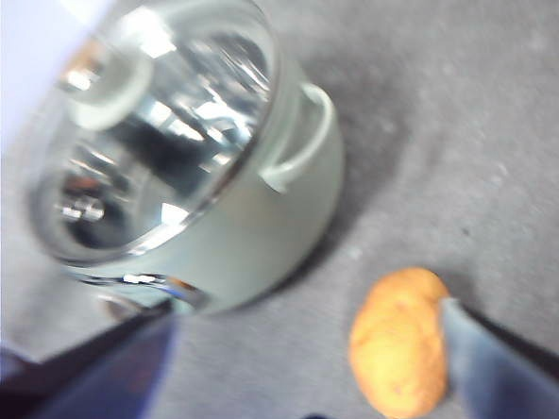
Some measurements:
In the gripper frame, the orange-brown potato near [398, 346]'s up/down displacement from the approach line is 8.8 centimetres down.
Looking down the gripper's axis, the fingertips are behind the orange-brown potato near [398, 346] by 9.6 centimetres.
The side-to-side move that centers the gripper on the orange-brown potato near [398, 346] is 5.3 centimetres to the right.
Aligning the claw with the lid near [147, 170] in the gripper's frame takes 15.6 centimetres to the left and 2.7 centimetres down.
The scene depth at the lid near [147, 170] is 41.3 centimetres.
